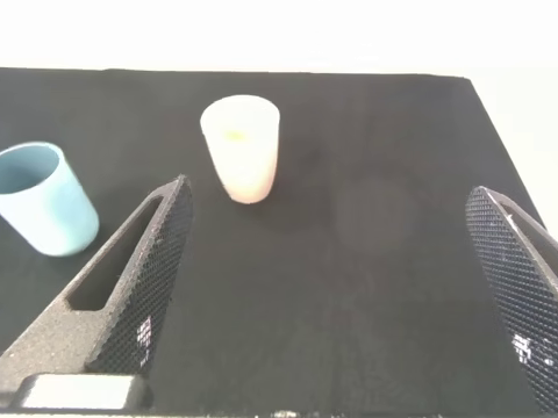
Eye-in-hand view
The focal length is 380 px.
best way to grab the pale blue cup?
Open the jaws wide enough to straddle it and close gently on its sides, keeping it upright.
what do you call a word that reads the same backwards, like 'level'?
a palindrome
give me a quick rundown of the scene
Two plain cups stand on a dark, matte surface, a light blue one at the left edge and a pale cream-pink one toward the top. Two gripper fingers with textured inner faces reach in from the left and right. The background beyond the dark surface is bright white.
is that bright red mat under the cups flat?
The surface is dark grey, not red, and looks flat.
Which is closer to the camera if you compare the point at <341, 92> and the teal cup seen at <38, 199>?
The closer one is the teal cup seen at <38, 199>.
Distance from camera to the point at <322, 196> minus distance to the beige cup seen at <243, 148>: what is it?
Approximately 76mm.
